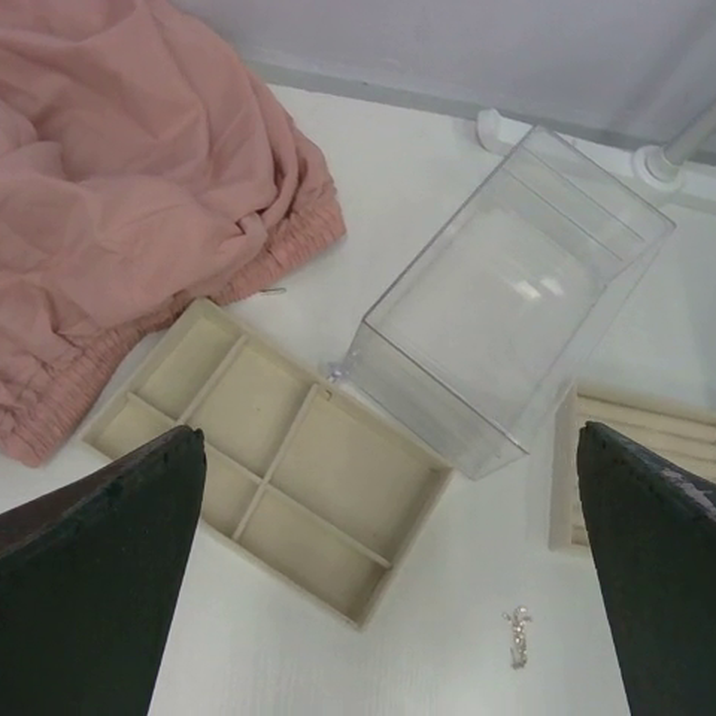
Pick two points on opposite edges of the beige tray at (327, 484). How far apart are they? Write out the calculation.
Actual span ≈ 22.9 cm
Edge pixels: (138, 368), (406, 548)
Span in pixels = √((406 − 138)² + (548 − 368)²) = 323 px
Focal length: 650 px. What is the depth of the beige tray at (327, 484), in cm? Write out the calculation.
Distance from the camera = focal length × actual span ÷ span in pixels = 650 × 22.9 ÷ 323 = 46.1 cm
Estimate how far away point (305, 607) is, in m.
0.438
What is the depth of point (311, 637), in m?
0.433
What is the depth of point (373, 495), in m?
0.472
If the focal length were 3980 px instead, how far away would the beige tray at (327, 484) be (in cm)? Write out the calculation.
Distance from the camera = focal length × actual span ÷ span in pixels = 3980 × 22.9 ÷ 323 = 282.2 cm
